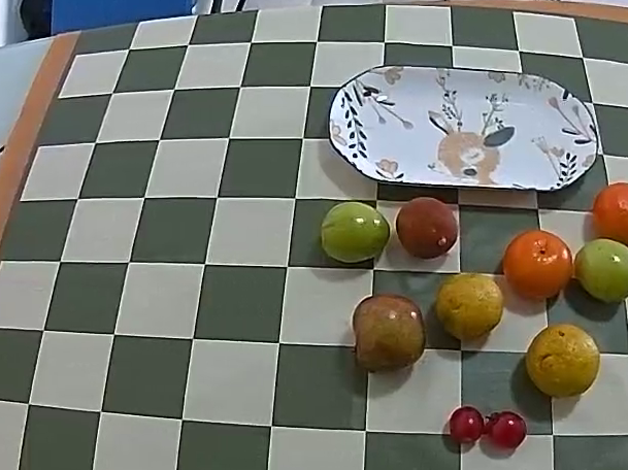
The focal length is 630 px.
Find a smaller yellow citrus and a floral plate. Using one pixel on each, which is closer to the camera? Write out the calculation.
Smaller yellow citrus: pixel (564, 360), depth ~ 49.7 cm
Floral plate: pixel (404, 123), depth ~ 64.3 cm
Compare the depths: 49.7 < 64.3
Answer: smaller yellow citrus
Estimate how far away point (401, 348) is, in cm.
50.7
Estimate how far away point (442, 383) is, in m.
0.54
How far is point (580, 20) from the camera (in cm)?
72.9
